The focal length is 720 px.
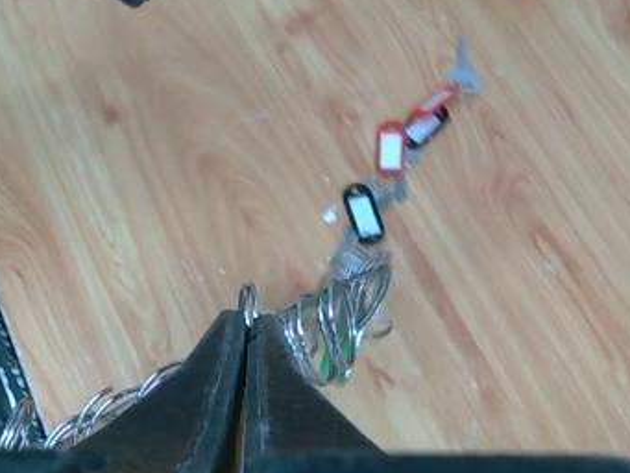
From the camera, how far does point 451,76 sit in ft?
1.87

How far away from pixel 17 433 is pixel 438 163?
0.34 metres

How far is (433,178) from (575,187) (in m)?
0.11

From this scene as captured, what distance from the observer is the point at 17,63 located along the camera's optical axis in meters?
0.52

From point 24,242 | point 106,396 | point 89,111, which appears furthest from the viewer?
point 89,111

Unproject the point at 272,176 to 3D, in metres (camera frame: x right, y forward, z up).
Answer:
(-0.031, 0.513, 0.043)

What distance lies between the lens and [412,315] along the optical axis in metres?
0.49

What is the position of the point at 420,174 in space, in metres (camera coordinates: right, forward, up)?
(0.076, 0.532, 0.045)

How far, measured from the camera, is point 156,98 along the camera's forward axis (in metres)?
0.52

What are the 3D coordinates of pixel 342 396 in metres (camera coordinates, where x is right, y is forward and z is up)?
(0.017, 0.459, -0.102)

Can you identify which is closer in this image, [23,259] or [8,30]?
[23,259]

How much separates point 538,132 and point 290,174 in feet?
0.65

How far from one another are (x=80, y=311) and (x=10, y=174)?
0.368ft

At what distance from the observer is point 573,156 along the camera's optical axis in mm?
558

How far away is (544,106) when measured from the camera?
0.57 m

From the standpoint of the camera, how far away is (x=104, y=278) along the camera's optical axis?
1.528 feet

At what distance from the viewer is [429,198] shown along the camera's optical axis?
1.721 ft

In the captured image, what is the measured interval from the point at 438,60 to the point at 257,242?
0.22 meters

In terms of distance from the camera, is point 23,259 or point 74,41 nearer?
point 23,259

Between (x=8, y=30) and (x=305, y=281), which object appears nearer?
(x=305, y=281)

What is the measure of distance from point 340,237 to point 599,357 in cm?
19.3

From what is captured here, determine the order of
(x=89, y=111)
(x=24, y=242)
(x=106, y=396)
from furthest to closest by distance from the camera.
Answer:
1. (x=89, y=111)
2. (x=24, y=242)
3. (x=106, y=396)

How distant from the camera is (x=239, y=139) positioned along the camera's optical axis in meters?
0.52
